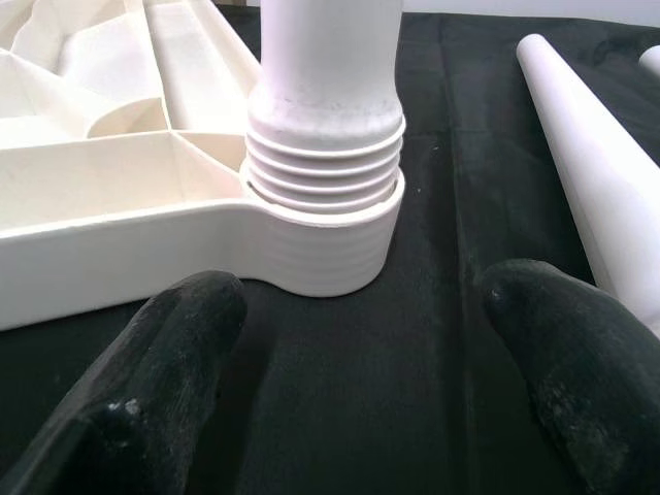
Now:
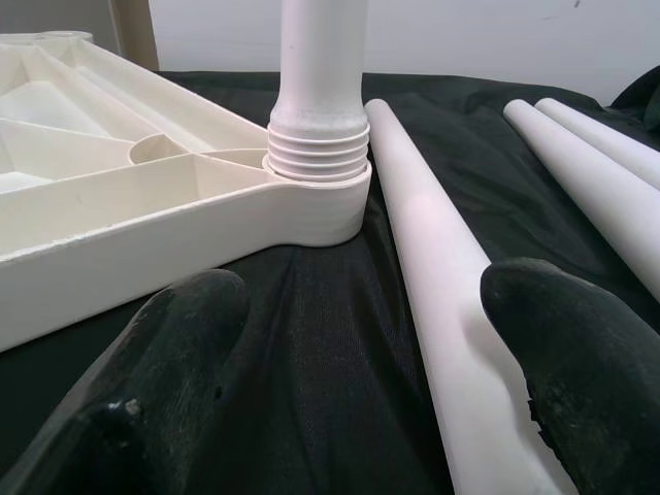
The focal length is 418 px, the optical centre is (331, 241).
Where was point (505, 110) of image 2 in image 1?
[643, 59]
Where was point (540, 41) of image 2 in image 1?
out of view
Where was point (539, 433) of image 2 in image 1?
on the gripper
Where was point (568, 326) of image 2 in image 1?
on the gripper
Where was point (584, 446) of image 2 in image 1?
on the gripper
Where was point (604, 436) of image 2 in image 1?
on the gripper
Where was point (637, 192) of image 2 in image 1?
out of view
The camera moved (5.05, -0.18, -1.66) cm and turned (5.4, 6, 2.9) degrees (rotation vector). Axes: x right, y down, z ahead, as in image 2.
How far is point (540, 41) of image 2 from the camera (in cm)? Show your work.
In image 1: out of view, so can't triangulate
Depth ≈ 49.4 cm
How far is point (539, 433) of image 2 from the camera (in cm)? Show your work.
In image 1: it moves with the camera, so can't triangulate
Depth ≈ 8.0 cm
